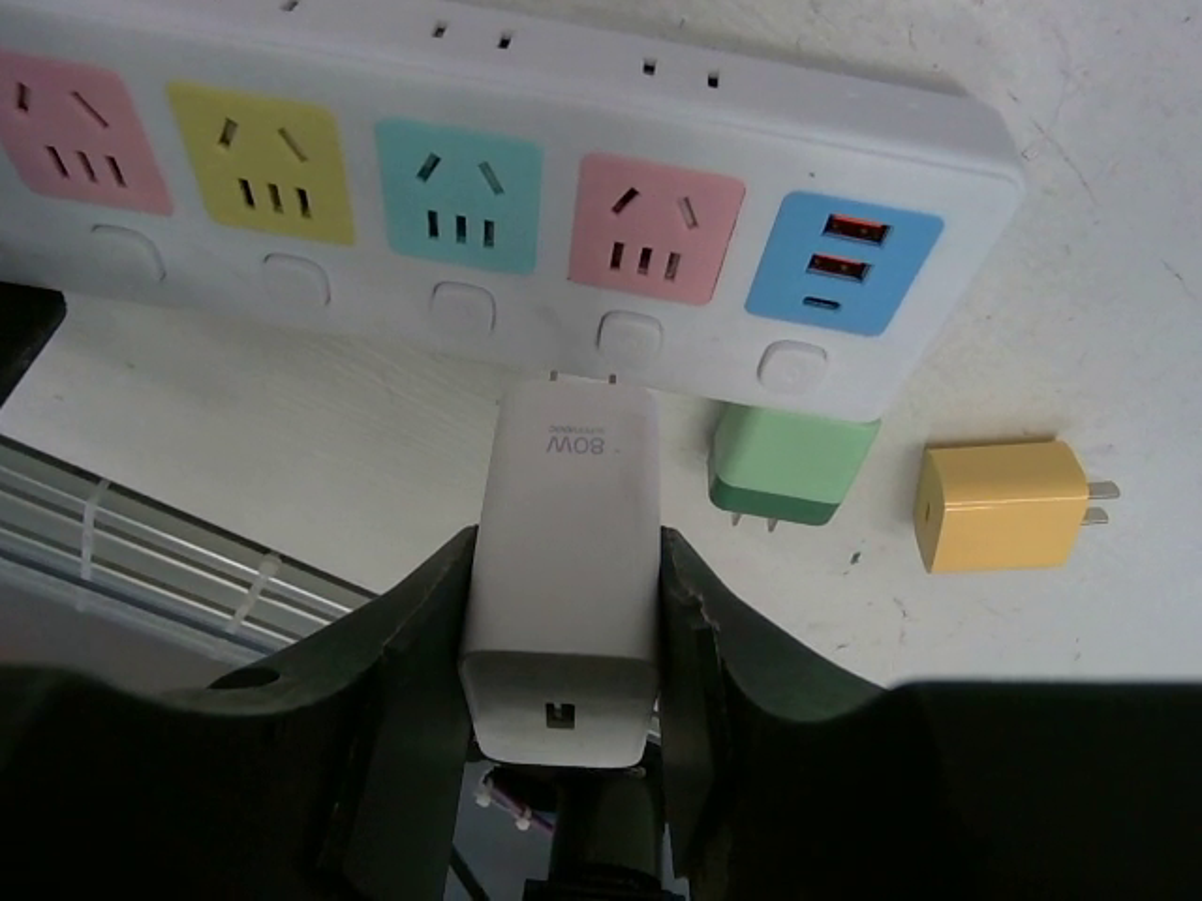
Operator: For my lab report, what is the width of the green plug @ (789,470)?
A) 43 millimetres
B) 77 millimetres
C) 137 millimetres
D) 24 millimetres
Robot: A
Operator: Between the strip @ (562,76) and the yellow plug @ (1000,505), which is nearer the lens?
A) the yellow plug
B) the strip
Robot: B
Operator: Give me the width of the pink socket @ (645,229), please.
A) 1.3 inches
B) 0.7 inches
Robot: A
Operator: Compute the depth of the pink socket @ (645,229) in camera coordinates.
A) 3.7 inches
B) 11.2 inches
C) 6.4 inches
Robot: C
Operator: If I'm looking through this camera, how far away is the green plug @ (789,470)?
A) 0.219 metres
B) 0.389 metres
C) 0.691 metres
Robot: A
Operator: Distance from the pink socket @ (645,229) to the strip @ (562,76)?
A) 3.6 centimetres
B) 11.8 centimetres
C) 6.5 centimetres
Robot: A
